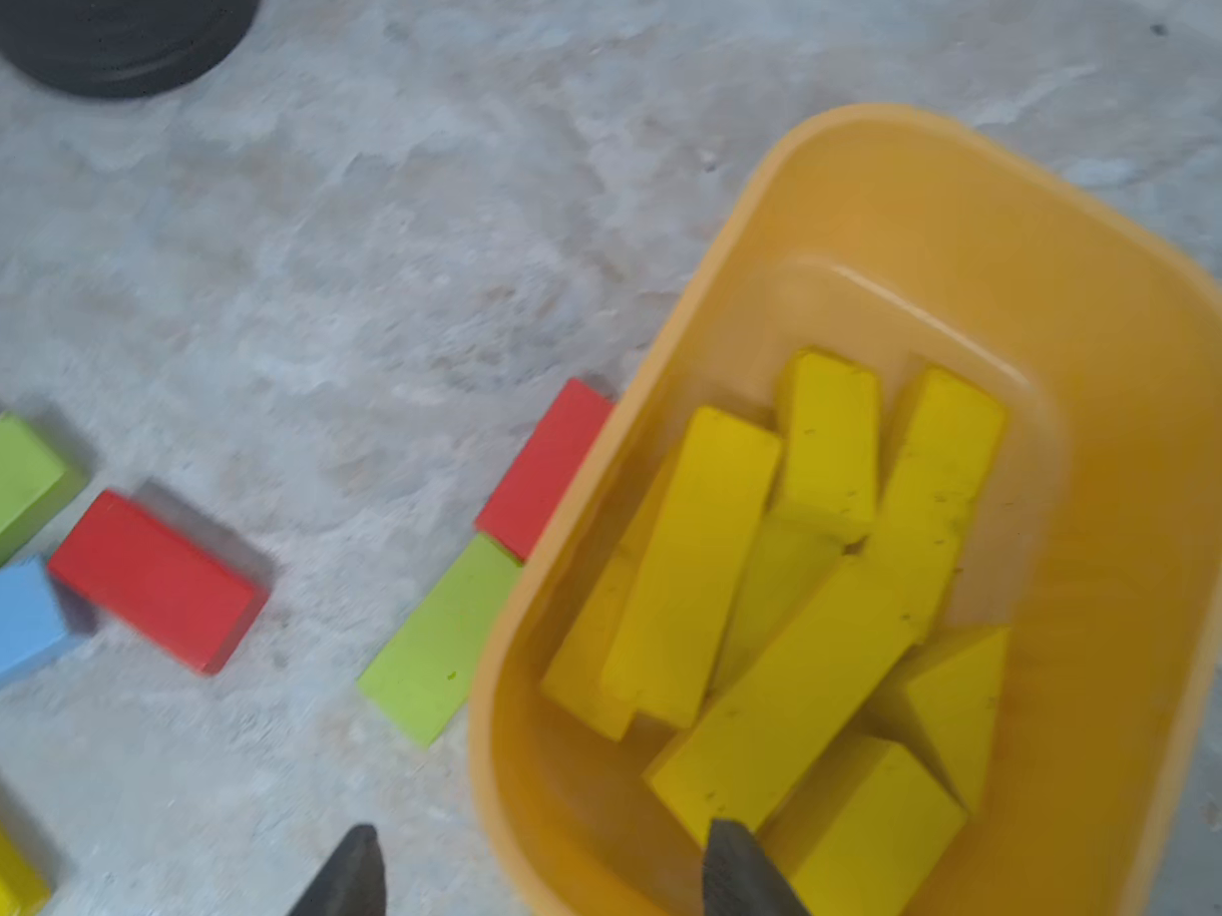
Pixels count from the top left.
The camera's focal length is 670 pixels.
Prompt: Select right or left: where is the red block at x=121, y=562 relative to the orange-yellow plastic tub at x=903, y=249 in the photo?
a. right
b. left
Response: b. left

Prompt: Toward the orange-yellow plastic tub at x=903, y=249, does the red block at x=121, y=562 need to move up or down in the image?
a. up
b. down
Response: a. up

